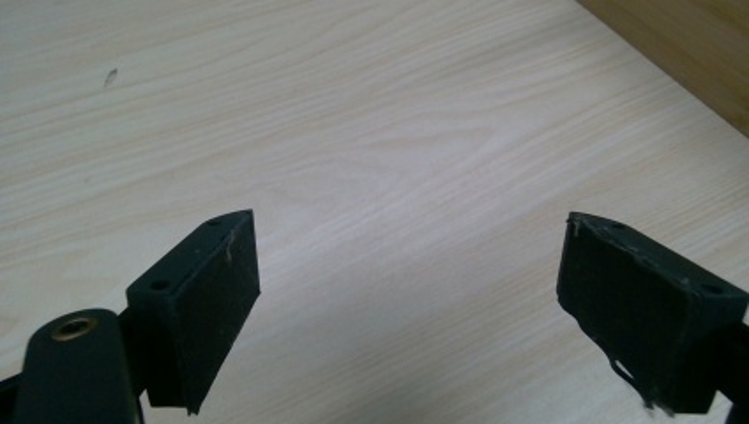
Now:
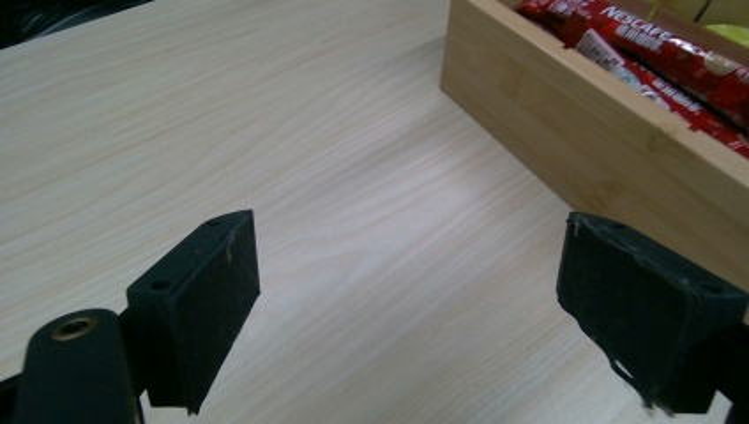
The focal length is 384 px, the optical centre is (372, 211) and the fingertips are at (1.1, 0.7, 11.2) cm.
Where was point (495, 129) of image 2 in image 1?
[633, 34]
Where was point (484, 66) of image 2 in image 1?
out of view
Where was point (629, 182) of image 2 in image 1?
out of view
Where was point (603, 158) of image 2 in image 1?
out of view
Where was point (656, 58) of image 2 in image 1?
out of view
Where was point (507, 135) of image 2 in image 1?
[649, 38]
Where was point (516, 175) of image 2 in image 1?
[656, 80]
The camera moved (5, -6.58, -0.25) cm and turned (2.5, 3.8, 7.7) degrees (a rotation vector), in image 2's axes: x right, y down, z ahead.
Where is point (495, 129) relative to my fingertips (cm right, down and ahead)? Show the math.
Match in image 1: (633, 34)
Lens distortion: small
Corrected for the turn = (633, 34) rotated by (-2.5, -3.8, -7.7) degrees = (570, 31)
Parallax in y = 31 - 129 = -98 px
Pixels from centre = 31 - 211 = -180 px
Depth = (focal length * move down - pixels from centre * move ahead) / parallax = (384 * (-6.58) - (-180) * (-0.25)) / (-98) = (-2526.72 - 45) / (-98) = -2571.72 / (-98) = 26.2 cm
Right of the camera = (x - centre x) * depth / focal length = (495 - 372) * 26.2 / 384 = 8.4 cm
Down from the camera = (y - centre y) * depth / focal length = (129 - 211) * 26.2 / 384 = -5.6 cm
From the fingertips = (right, down, depth) - fingertips = (8.4, -5.6, 26.2) - (1.1, 0.7, 11.2) = (7.3, -6.3, 15.0) cm
Between the fingers? no
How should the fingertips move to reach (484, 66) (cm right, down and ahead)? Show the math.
Match in image 1: out of view, so can't triangulate
Depth ≈ 23.6 cm
Right of the camera = (x - centre x) * depth / focal length = (484 - 372) * 23.6 / 384 = 6.9 cm
Down from the camera = (y - centre y) * depth / focal length = (66 - 211) * 23.6 / 384 = -8.9 cm
From the fingertips = (right, down, depth) - fingertips = (6.9, -8.9, 23.6) - (1.1, 0.7, 11.2) = (5.8, -9.6, 12.4) cm
Between the fingers? no
